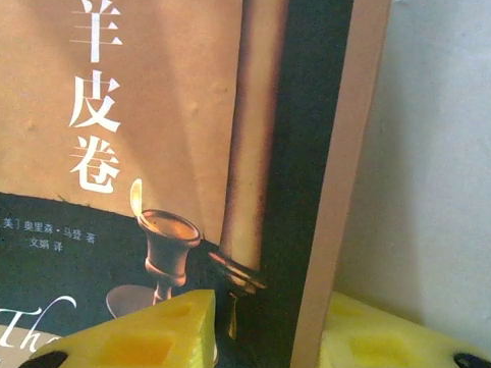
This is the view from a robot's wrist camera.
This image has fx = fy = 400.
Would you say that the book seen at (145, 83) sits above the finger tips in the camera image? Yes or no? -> Yes.
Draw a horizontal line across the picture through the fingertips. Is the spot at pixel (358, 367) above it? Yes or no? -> No.
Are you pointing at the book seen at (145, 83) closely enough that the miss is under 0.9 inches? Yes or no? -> no
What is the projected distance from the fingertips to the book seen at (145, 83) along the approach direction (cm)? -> Something like 2 centimetres.
